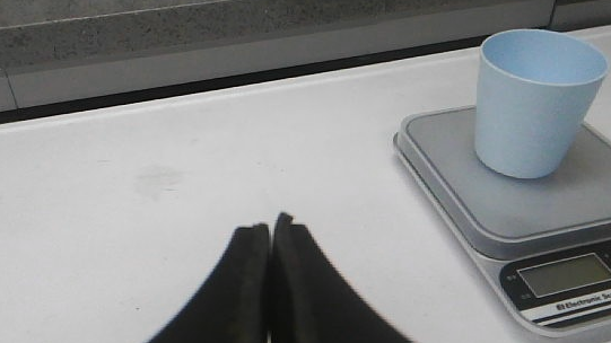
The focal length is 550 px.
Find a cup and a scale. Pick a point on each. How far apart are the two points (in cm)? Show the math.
Cup: pixel (538, 124), depth ≈ 35.5 cm
Scale: pixel (548, 238), depth ≈ 34.9 cm
Offset across the image ≈ 7.2 cm
Depth offset = 35.5 - 34.9 = 0.6 cm
Total distance = sqrt(offset across the image^2 + depth offset^2) = sqrt(7.2^2 + 0.6^2) = 7.2 cm
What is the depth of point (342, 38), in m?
0.595
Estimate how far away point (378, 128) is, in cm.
50.9
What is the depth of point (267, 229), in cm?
12.3
